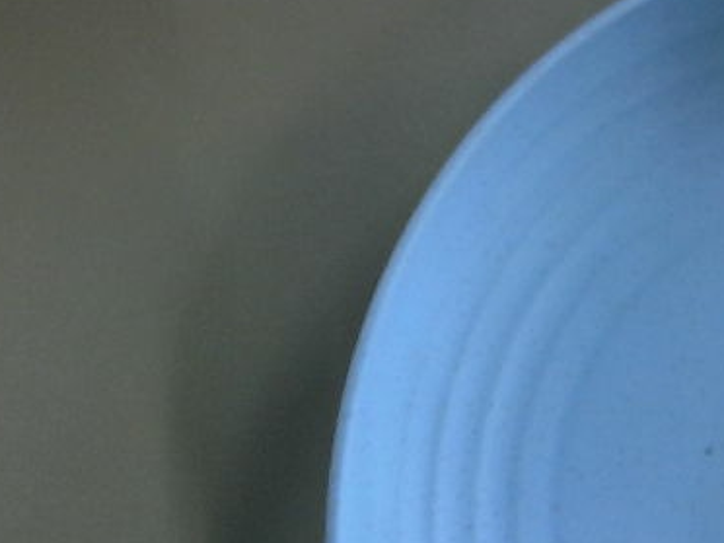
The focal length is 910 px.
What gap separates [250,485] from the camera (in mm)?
175

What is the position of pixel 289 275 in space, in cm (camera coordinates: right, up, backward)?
(-1.5, -0.1, -18.1)

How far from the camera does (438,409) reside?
16.8 cm

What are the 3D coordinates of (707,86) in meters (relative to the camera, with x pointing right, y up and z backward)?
(0.068, 0.036, -0.179)

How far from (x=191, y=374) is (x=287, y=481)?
2.8 cm

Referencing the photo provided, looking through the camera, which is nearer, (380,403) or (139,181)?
(380,403)

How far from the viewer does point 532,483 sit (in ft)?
0.570

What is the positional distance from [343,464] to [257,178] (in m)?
0.064

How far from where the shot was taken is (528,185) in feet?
0.557

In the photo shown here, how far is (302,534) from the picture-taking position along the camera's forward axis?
6.87 inches

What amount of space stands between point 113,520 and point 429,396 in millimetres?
65

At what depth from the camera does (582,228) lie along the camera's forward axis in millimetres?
178

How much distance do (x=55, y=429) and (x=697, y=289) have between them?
13.0 cm

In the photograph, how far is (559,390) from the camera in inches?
6.95

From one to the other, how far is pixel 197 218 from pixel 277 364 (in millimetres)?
33

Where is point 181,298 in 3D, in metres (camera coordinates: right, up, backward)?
(-0.036, -0.005, -0.178)

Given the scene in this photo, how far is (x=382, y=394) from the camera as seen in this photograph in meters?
0.157

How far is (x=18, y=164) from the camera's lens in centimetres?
17.8

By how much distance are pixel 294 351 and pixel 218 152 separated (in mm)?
43
